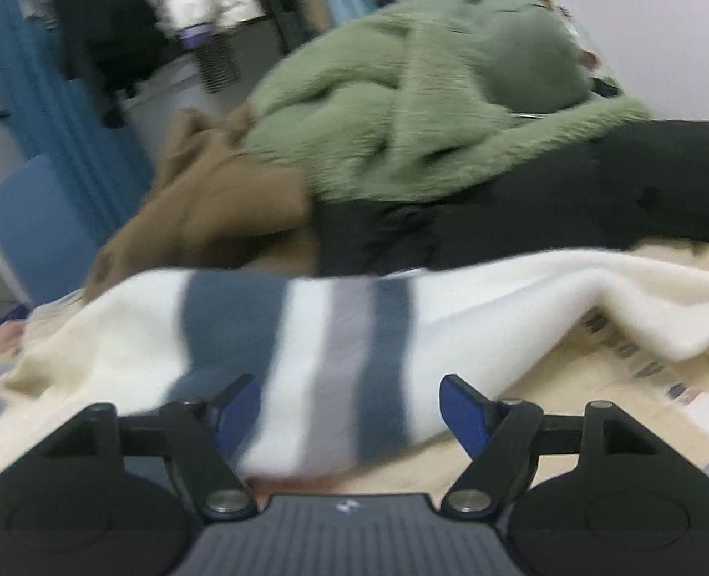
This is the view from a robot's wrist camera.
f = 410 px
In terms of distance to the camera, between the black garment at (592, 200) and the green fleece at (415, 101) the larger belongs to the green fleece.
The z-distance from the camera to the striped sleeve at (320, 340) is 29 cm.
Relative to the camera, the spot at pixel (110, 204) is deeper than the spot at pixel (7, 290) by 79 cm.
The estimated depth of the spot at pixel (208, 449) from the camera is 7 cm.
